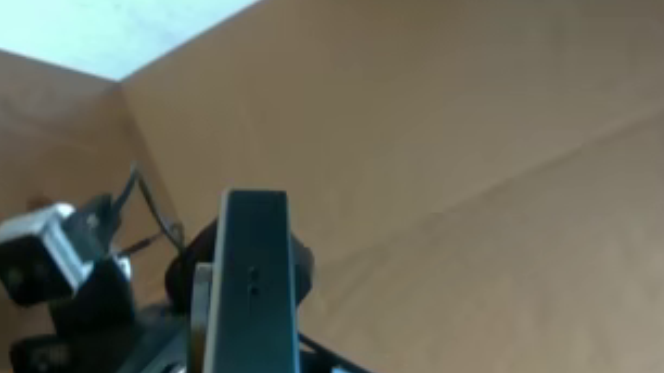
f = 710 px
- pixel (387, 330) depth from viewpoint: 105 cm
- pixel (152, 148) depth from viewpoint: 112 cm
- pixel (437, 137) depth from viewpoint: 104 cm
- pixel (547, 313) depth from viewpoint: 102 cm
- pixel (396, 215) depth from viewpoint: 105 cm
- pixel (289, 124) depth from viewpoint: 107 cm
